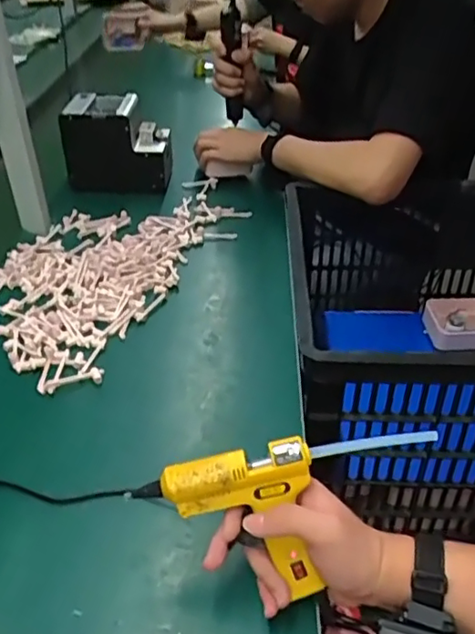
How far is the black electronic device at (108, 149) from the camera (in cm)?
110.6
